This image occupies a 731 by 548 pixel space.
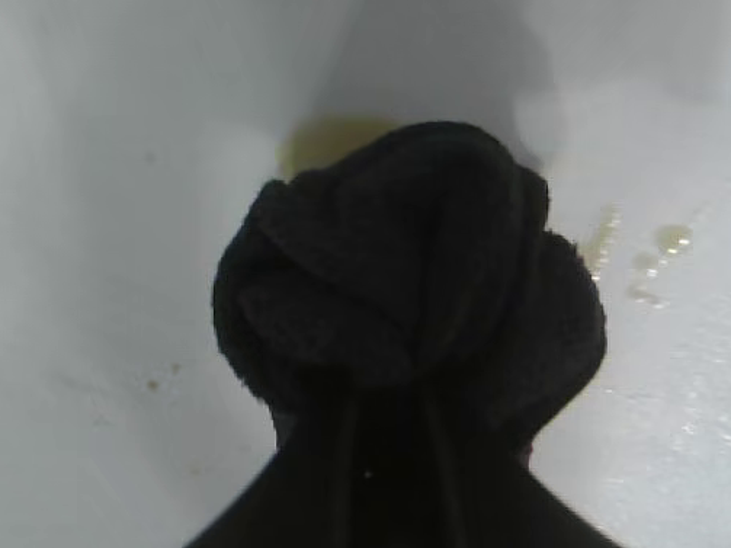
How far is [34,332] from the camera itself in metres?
0.244

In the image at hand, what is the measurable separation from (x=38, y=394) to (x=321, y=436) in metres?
0.190

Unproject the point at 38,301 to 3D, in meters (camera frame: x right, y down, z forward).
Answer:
(-0.103, 0.008, 0.238)

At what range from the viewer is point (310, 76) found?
0.186 metres

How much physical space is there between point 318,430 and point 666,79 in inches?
4.64

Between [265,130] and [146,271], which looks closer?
[265,130]

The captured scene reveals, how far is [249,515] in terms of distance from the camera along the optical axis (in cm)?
7.9

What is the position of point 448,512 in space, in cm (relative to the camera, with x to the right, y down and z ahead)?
(0.9, 2.5, 7.9)

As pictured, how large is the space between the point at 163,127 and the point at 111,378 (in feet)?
0.286

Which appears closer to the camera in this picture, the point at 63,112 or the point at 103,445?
the point at 63,112

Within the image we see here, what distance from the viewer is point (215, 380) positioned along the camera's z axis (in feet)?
0.759

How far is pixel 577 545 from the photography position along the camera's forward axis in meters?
0.072

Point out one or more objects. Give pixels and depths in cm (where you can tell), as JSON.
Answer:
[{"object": "stain", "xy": [326, 141], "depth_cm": 19.1}, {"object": "rag", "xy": [404, 281]}]

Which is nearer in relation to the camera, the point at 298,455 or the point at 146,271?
the point at 298,455

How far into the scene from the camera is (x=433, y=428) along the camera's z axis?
0.096 m

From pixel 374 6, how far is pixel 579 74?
0.166ft

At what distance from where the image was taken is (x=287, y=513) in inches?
3.10

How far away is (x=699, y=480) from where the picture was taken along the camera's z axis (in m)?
0.200
